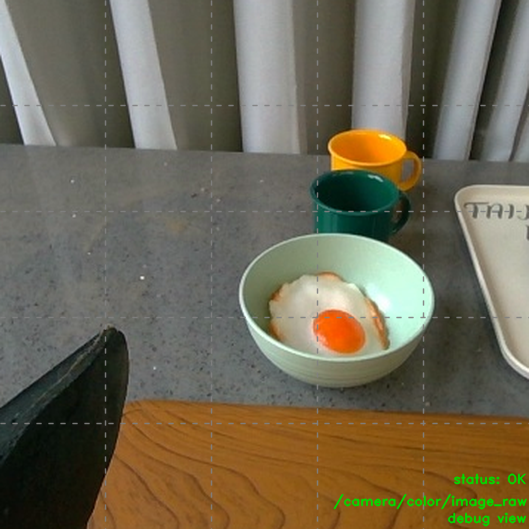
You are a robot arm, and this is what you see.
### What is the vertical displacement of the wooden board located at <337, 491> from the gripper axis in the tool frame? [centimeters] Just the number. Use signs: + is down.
21.1

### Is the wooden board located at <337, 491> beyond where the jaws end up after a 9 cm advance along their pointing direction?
yes

